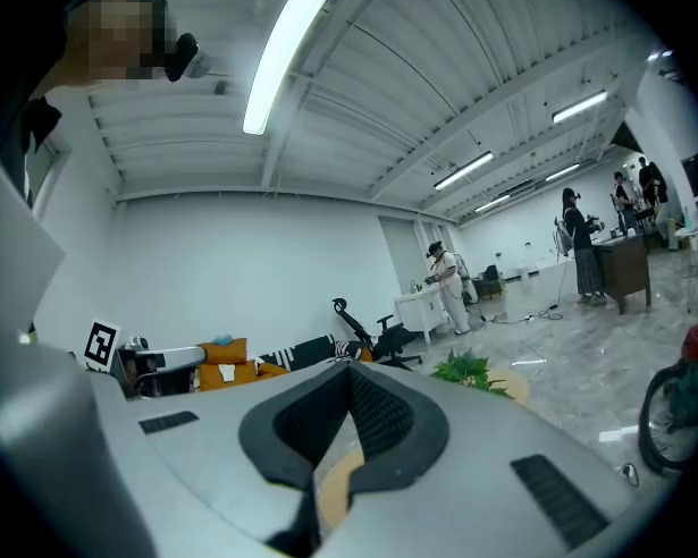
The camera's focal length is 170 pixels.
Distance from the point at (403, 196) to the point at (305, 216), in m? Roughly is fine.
Going straight from the point at (305, 216) to the point at (403, 196) covers 2.35 metres.
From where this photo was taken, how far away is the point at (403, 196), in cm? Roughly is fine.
The point at (403, 196) sits 351 centimetres from the camera.
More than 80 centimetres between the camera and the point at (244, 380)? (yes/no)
yes
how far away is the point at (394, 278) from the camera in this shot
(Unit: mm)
The distance between the lens and the point at (394, 278) is 3091 millimetres.
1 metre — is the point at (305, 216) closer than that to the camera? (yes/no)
no
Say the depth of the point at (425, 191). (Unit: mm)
From the lens, the point at (425, 191) is about 3411 millimetres away.
